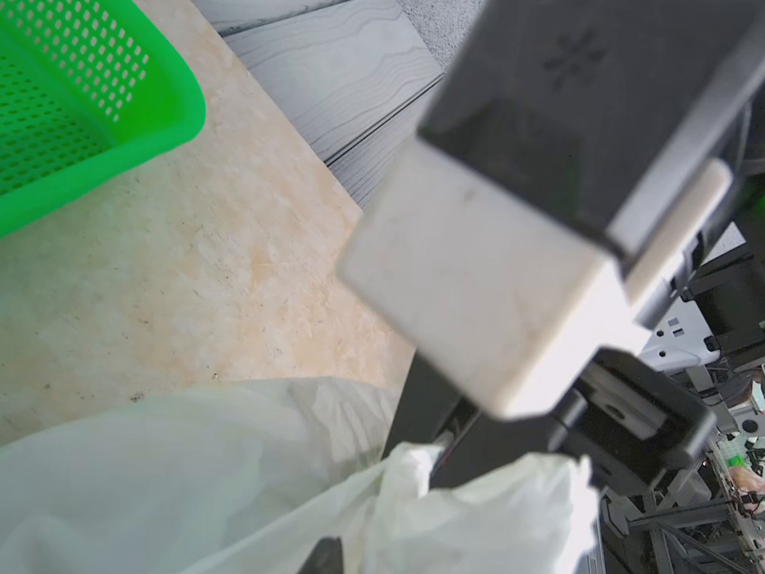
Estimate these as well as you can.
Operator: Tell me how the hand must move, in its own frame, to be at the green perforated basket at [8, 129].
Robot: left 12.0 in; up 2.9 in; forward 10.8 in
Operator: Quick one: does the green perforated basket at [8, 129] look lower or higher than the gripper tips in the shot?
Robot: higher
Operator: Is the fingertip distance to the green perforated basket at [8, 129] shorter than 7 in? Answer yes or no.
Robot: no
